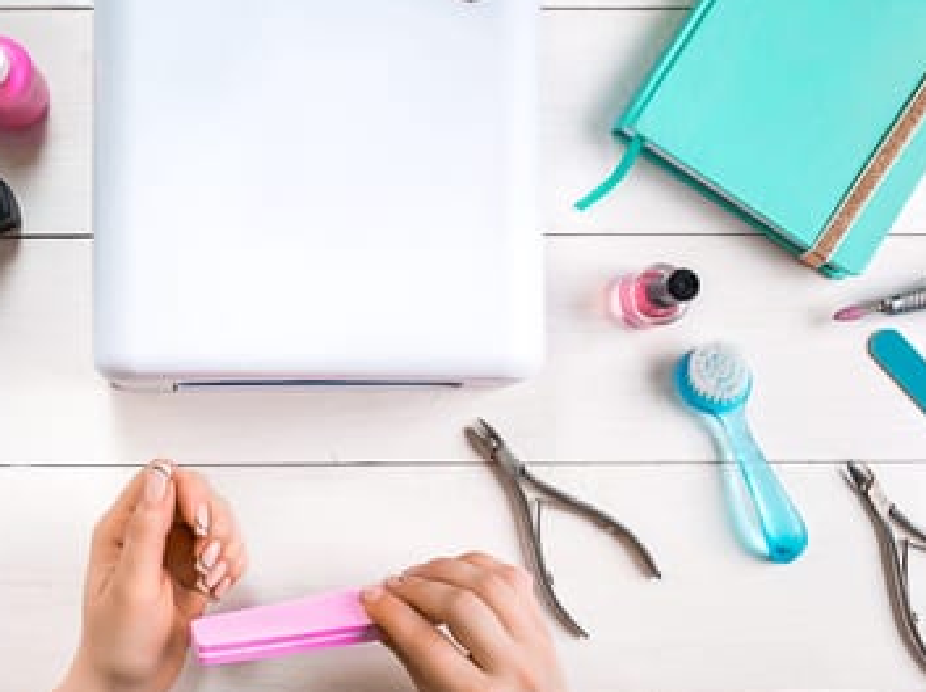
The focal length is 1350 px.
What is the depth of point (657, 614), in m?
0.701
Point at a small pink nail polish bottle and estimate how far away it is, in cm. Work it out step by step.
Pixel: (654, 294)
Edges: (609, 307), (699, 284)
Size in the image = √((699 - 609)² + (307 - 284)²) = 93 px
True size ≈ 4.7 cm
Distance from the camera = focal length × true size / size in the image = 1350 × 4.7 / 93 = 68.2 cm
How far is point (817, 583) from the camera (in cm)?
70.3
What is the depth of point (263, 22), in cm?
59.3
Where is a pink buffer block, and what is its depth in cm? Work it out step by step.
Pixel: (284, 627)
Edges: (195, 643), (368, 617)
Size in the image = √((368 - 195)² + (643 - 617)²) = 175 px
True size ≈ 8.2 cm
Distance from the camera = focal length × true size / size in the image = 1350 × 8.2 / 175 = 63.3 cm
